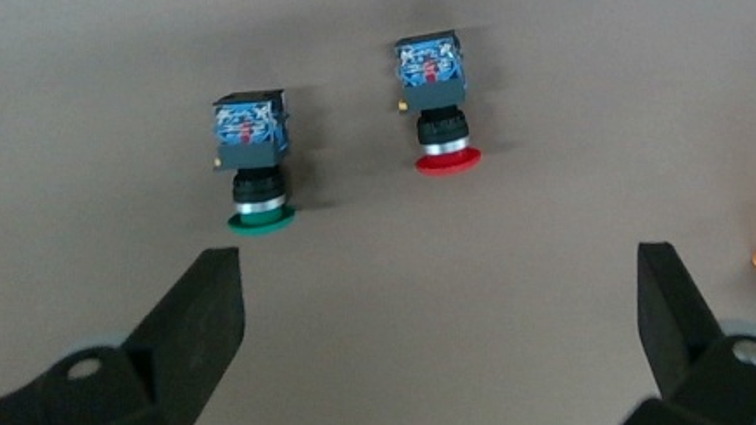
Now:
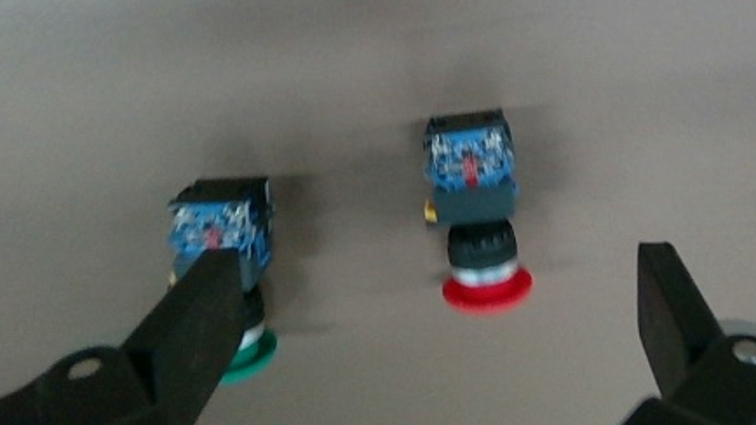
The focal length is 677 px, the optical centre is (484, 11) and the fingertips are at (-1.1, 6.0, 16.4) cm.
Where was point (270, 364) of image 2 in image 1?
[291, 226]
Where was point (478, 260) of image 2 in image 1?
[439, 136]
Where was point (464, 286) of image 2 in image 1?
[429, 155]
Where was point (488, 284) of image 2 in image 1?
[447, 154]
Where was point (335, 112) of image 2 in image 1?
[330, 37]
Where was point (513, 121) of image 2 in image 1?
[462, 36]
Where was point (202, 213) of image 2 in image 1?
[237, 110]
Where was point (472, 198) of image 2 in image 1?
[432, 90]
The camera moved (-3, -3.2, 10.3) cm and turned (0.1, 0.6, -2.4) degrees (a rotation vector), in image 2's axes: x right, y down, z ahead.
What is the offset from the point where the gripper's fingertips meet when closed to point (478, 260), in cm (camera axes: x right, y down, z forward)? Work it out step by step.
In image 1: (439, 136)
Lens distortion: small
Without the rotation = (439, 136) rotated by (-0.1, -0.6, 2.4) degrees = (427, 135)
Shift in y = 135 - 260 = -125 px
Pixels from centre = 135 - 11 = 124 px
Depth = (focal length * move down - pixels from centre * move ahead) / shift = (677 * (-3.2) - 124 * 10.3) / (-125) = (-2166.4 - 1277.2) / (-125) = -3443.6 / (-125) = 27.5 cm
Right of the camera = (x - centre x) * depth / focal length = (478 - 484) * 27.5 / 677 = -0.2 cm
Down from the camera = (y - centre y) * depth / focal length = (260 - 11) * 27.5 / 677 = 10.1 cm
From the fingertips = (right, down, depth) - fingertips = (-0.2, 10.1, 27.5) - (-1.1, 6.0, 16.4) = (0.9, 4.1, 11.1) cm
Between the fingers? no
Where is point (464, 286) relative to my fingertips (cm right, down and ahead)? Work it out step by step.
In image 1: (429, 155)
Lens distortion: small
Without the rotation = (429, 155) rotated by (-0.1, -0.6, 2.4) degrees = (416, 154)
Shift in y = 154 - 286 = -132 px
Pixels from centre = 154 - 11 = 143 px
Depth = (focal length * move down - pixels from centre * move ahead) / shift = (677 * (-3.2) - 143 * 10.3) / (-132) = (-2166.4 - 1472.9) / (-132) = -3639.3 / (-132) = 27.6 cm
Right of the camera = (x - centre x) * depth / focal length = (464 - 484) * 27.6 / 677 = -0.8 cm
Down from the camera = (y - centre y) * depth / focal length = (286 - 11) * 27.6 / 677 = 11.2 cm
From the fingertips = (right, down, depth) - fingertips = (-0.8, 11.2, 27.6) - (-1.1, 6.0, 16.4) = (0.3, 5.2, 11.2) cm
Between the fingers? no
